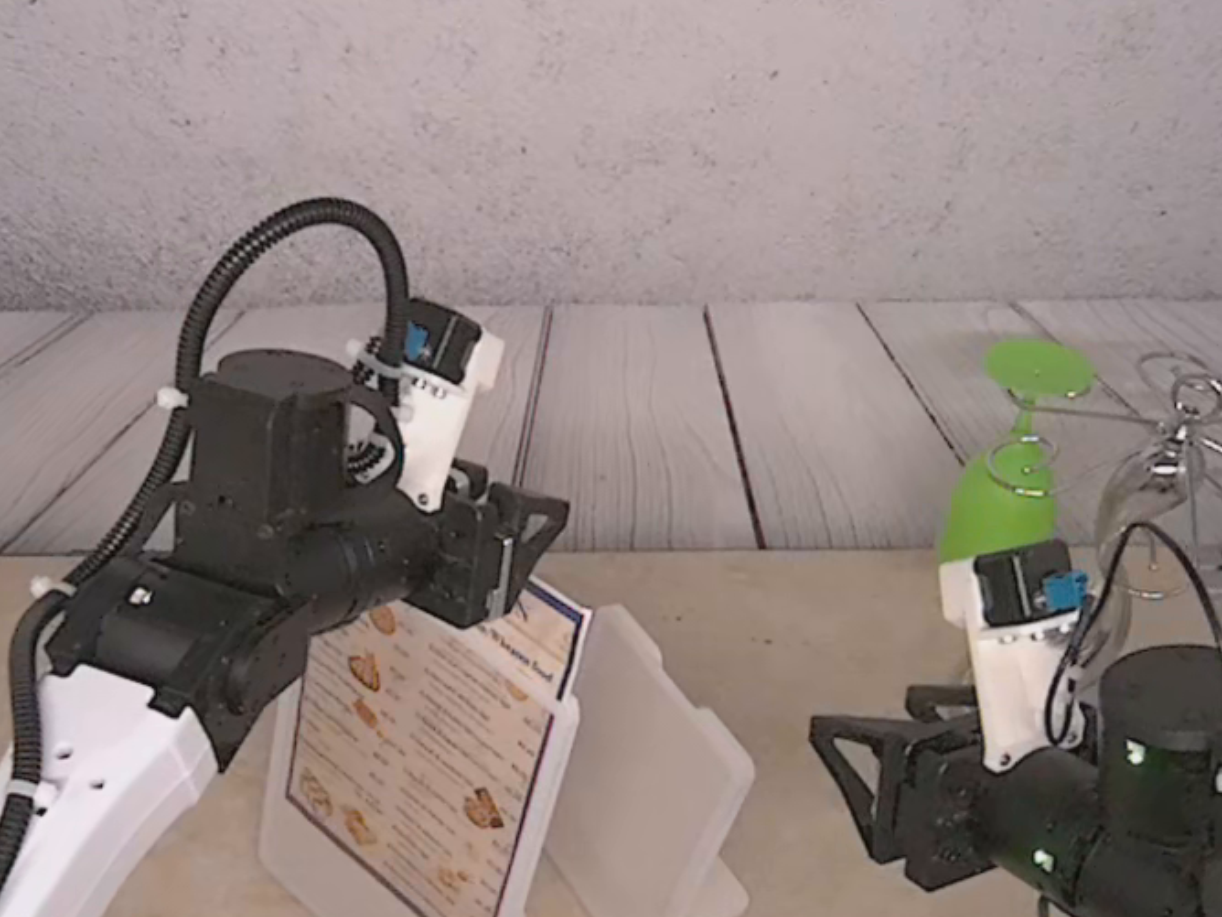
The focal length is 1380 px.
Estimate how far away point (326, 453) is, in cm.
57.5
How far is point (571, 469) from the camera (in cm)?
119.5
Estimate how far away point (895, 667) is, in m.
1.167
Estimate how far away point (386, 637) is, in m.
0.842
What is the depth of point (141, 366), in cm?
112.0
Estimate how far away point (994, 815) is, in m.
0.579
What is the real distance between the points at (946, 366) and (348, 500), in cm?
66.3
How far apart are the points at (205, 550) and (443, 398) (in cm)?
14.5
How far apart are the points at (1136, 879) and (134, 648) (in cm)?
39.1
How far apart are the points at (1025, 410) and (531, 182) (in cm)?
39.1
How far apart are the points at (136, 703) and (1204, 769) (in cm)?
38.0
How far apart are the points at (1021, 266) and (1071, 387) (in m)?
0.159
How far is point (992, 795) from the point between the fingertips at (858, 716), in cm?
10.9
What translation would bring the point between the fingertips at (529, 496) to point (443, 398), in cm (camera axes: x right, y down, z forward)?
-4.1, -3.5, -9.7
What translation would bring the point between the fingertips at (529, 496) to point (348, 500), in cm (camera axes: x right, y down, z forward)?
-8.5, 1.5, -10.8
